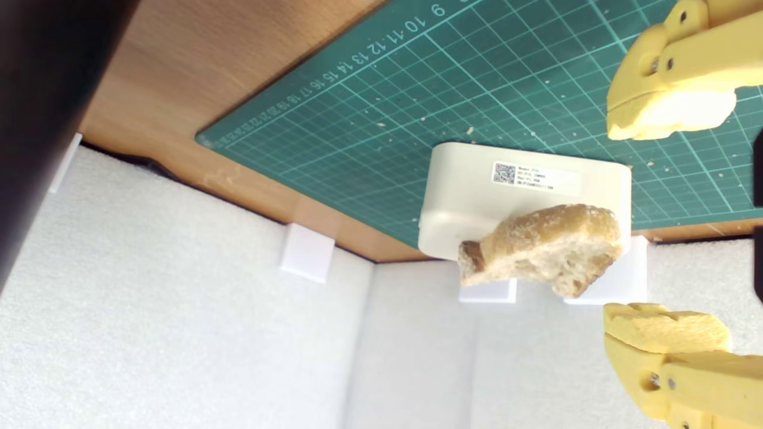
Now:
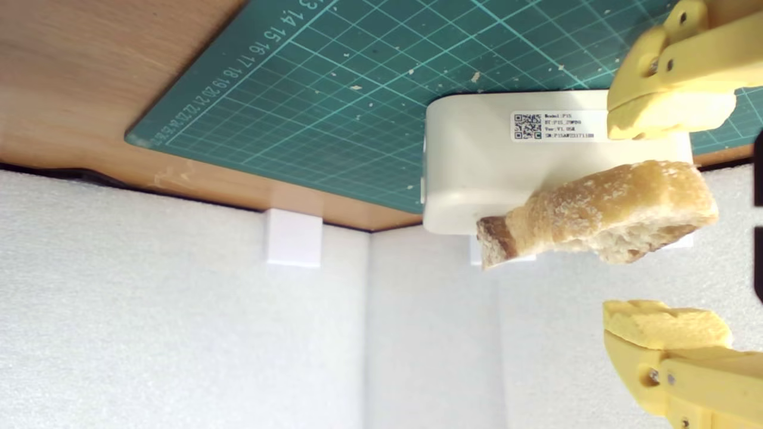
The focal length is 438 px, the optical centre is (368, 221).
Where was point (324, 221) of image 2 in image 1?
[336, 244]
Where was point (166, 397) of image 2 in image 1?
[172, 366]
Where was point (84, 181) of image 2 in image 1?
[147, 169]
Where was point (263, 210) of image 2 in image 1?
[286, 223]
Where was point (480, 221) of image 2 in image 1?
[461, 244]
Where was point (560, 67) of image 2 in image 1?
[532, 133]
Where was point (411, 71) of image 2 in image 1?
[423, 119]
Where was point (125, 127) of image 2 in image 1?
[198, 128]
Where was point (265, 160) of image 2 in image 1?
[299, 174]
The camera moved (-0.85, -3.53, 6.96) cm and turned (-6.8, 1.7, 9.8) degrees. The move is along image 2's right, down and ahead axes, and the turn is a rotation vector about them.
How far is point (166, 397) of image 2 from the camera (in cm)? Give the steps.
Match in image 1: (172, 366)
Lens distortion: small
Without the rotation = (172, 366) rotated by (6.8, -1.7, -9.8) degrees = (186, 343)
Disparity in y = 343 - 397 = -54 px
Pixels from centre = 343 - 221 = 122 px
Depth = (focal length · move down - pixels from centre · move ahead) / disparity = (438 · (-3.53) - 122 · 6.96) / (-54) = (-1546.14 - 849.12) / (-54) = -2395.26 / (-54) = 44.4 cm
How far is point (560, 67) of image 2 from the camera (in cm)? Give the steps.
Match in image 1: (532, 133)
Lens distortion: small
Without the rotation = (532, 133) rotated by (6.8, -1.7, -9.8) degrees = (501, 52)
Disparity in x = 501 - 560 = -59 px
Pixels from centre = 501 - 368 = 133 px
Depth = (focal length · move right - pixels from centre · move ahead) / disparity = (438 · (-0.85) - 133 · 6.96) / (-59) = (-372.3 - 925.68) / (-59) = -1297.98 / (-59) = 22.0 cm
